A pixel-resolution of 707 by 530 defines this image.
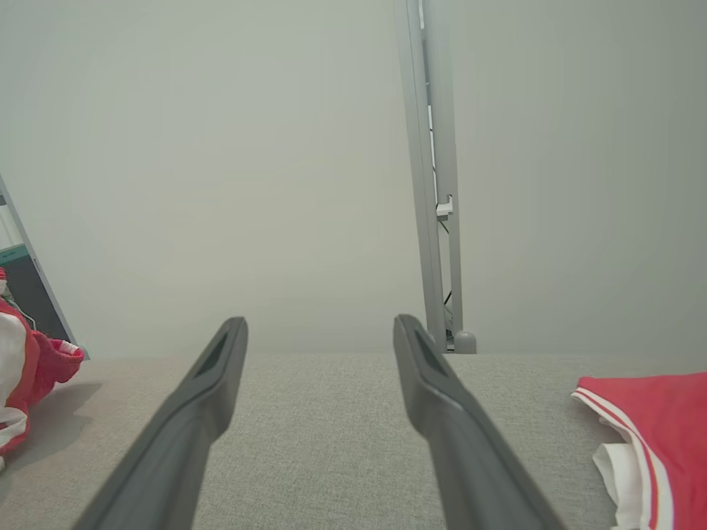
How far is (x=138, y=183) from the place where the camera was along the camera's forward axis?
712 millimetres

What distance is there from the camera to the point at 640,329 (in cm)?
62.7

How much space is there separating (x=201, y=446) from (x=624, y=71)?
2.221 ft

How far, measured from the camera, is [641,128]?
21.15 inches

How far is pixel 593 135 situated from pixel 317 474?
58.7 cm

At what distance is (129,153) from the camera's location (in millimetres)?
694

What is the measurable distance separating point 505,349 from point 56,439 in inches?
27.27

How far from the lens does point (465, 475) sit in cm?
6.3

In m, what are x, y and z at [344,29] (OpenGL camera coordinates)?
(-0.015, 0.378, -0.571)

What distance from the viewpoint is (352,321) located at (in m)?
0.726

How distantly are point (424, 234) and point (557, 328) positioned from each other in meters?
0.282

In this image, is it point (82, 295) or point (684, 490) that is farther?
point (82, 295)

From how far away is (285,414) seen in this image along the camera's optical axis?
338 mm

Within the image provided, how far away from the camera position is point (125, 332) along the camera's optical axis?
85.3cm

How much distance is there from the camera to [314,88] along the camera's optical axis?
1.987ft

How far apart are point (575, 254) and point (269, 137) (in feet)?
1.817

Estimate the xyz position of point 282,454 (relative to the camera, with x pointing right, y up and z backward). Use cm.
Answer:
(-5.8, -15.5, -28.7)

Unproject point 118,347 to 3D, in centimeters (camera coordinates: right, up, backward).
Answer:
(-61.1, -21.7, -87.2)

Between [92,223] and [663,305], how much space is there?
1.110 m

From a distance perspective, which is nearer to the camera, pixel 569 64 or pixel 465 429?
pixel 465 429

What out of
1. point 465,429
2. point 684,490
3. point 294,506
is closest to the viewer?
point 465,429

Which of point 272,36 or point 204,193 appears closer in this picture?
point 272,36

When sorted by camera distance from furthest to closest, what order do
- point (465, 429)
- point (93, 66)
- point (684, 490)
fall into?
point (93, 66), point (684, 490), point (465, 429)
